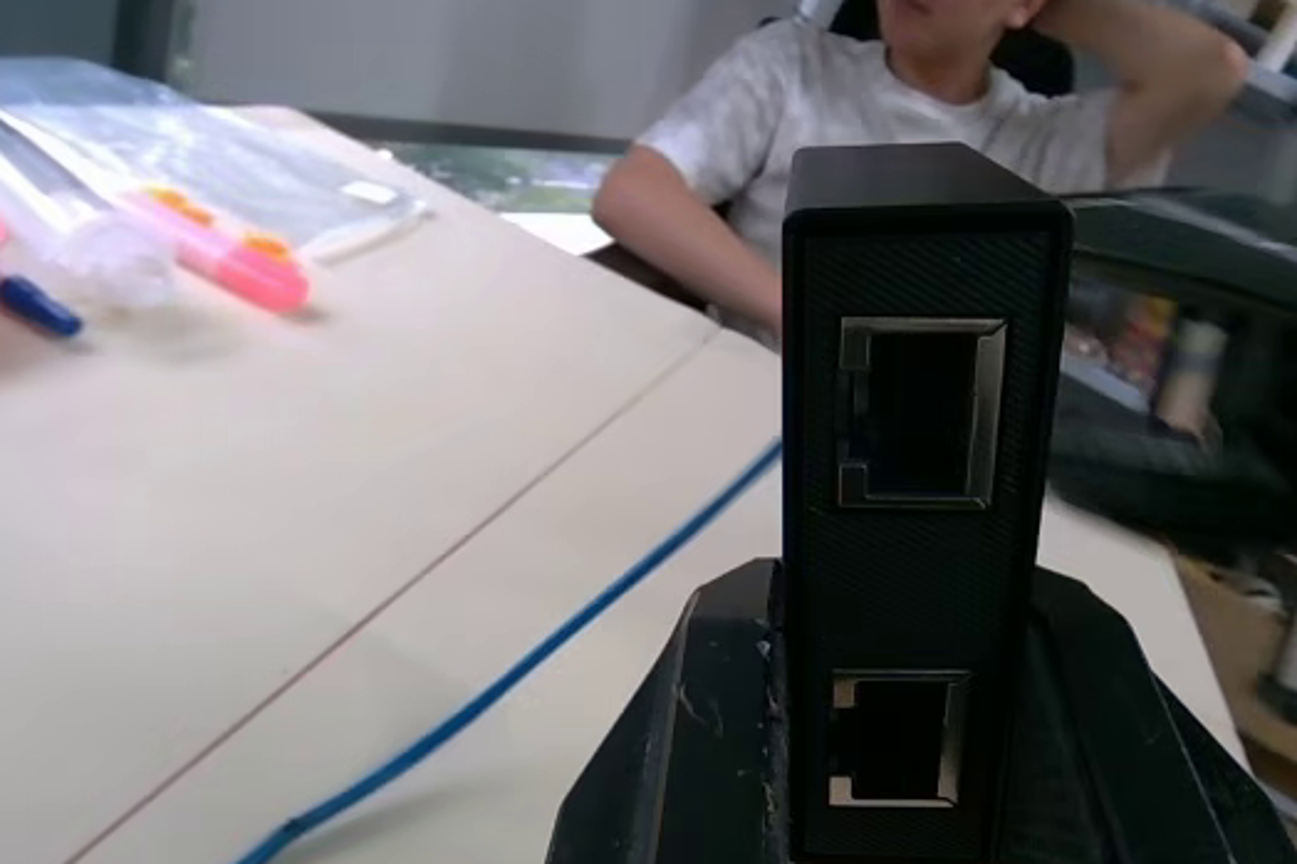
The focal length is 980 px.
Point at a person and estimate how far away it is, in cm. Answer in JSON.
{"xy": [857, 107], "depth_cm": 95.0}
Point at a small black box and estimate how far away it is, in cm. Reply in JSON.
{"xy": [929, 503], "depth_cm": 7.8}
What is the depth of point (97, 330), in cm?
37.0
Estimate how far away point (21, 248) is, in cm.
35.8
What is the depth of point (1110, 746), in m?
0.066
